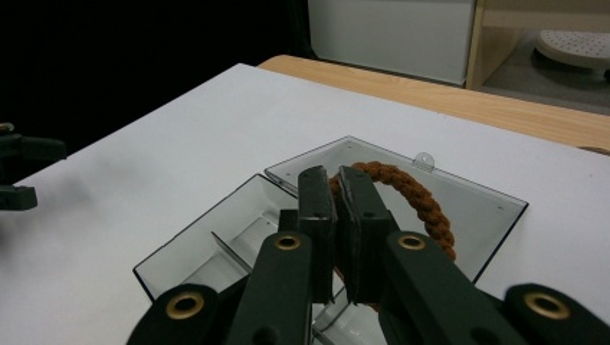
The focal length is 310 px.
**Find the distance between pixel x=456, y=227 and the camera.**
9.6in

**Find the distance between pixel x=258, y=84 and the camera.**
20.5in

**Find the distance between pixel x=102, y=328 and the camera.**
9.5in

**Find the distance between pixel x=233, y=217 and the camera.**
10.6in

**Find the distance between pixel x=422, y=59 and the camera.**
55.4in

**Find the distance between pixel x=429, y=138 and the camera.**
13.0in

